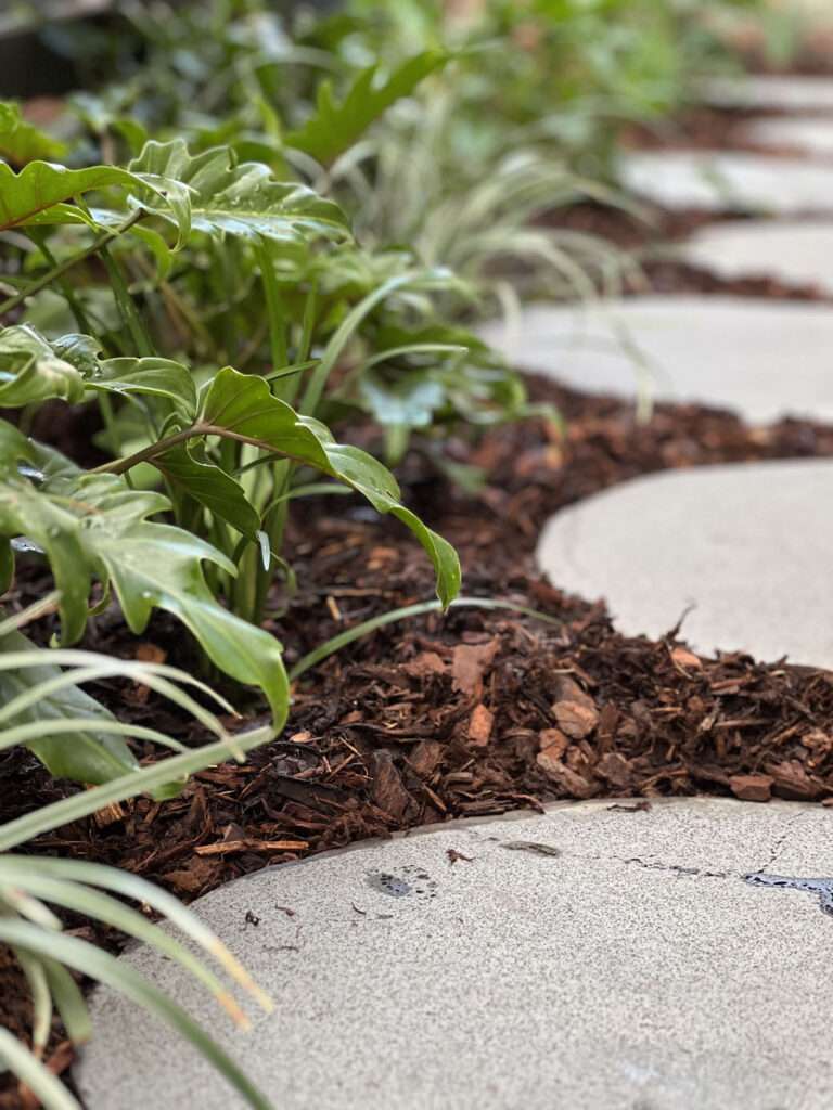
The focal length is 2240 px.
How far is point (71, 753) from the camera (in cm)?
90.8
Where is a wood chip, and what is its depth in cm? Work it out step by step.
Location: (250, 846)
Opposite edges: (194, 849), (308, 844)
Size in the image = √((308 − 194)² + (849 − 844)²) = 114 px
Real size ≈ 5.2 cm
Distance = focal length × real size ÷ size in the image = 2240 × 5.2 ÷ 114 = 102.2 cm
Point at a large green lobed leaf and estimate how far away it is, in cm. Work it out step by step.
Location: (321, 453)
Opposite edges: (213, 382), (459, 562)
Size in the image = √((459 − 213)² + (562 − 382)²) = 305 px
Real size ≈ 13.5 cm
Distance = focal length × real size ÷ size in the image = 2240 × 13.5 ÷ 305 = 99.1 cm
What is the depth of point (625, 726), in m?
1.123
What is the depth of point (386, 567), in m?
1.312
